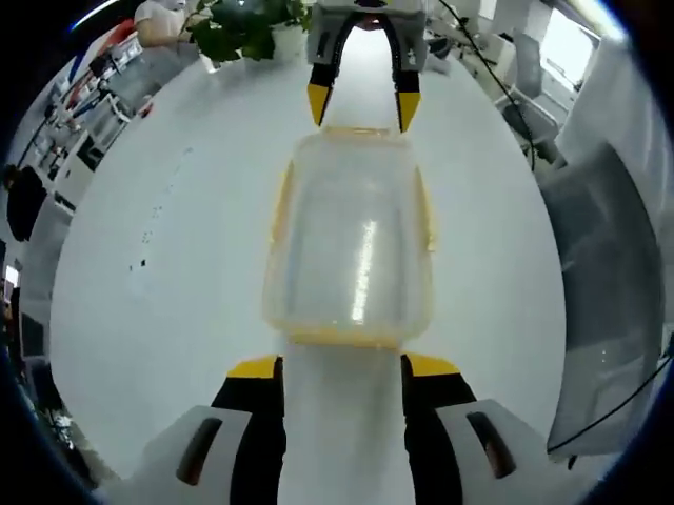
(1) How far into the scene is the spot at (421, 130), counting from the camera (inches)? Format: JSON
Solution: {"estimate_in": 11.3}
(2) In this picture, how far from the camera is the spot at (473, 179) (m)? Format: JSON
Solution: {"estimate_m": 0.253}
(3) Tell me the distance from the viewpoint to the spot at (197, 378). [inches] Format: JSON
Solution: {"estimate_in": 6.7}
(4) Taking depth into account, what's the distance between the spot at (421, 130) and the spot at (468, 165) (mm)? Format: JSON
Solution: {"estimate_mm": 87}
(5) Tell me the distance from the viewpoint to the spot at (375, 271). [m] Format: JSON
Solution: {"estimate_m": 0.210}
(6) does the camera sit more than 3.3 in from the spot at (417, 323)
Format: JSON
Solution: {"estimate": true}
